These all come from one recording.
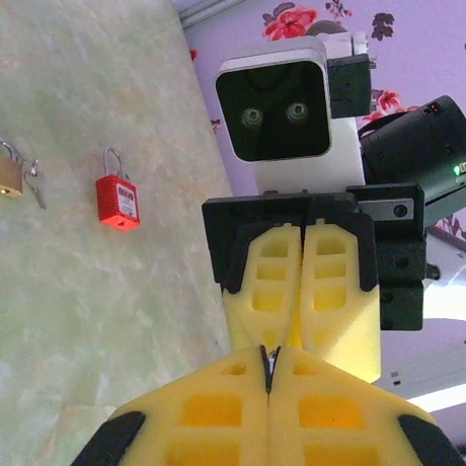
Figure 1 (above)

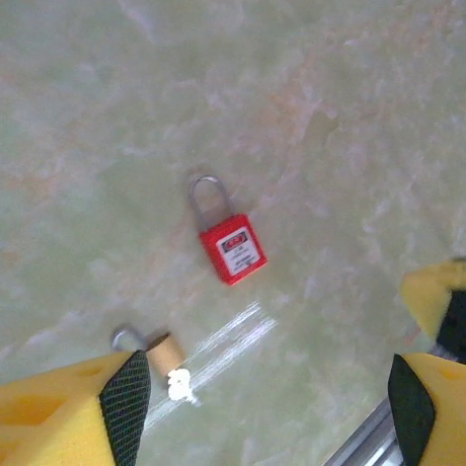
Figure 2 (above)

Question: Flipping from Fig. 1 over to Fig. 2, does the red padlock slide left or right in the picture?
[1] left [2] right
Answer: 2

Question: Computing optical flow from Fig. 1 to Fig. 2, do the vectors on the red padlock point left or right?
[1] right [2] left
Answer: 1

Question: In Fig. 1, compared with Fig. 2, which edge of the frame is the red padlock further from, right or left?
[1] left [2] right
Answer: 2

